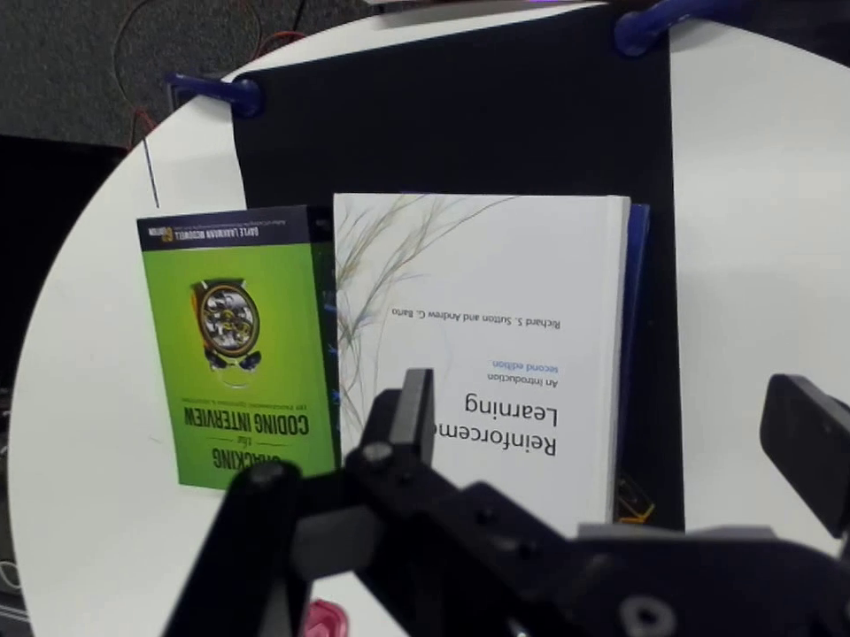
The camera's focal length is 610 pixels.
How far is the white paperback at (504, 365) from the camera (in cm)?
40.4
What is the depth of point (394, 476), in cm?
11.0
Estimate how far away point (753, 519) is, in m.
0.471
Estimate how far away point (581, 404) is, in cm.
36.7
